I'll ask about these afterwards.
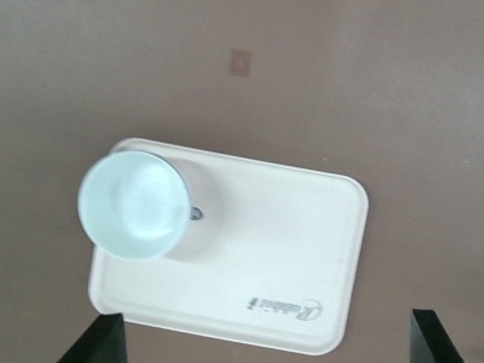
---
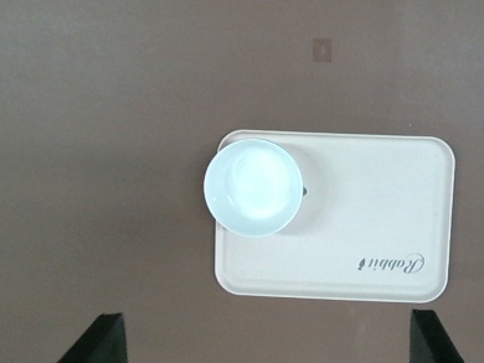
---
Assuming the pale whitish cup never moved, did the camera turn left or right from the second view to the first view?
right
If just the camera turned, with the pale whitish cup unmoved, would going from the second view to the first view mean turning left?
no
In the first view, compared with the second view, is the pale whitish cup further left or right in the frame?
left
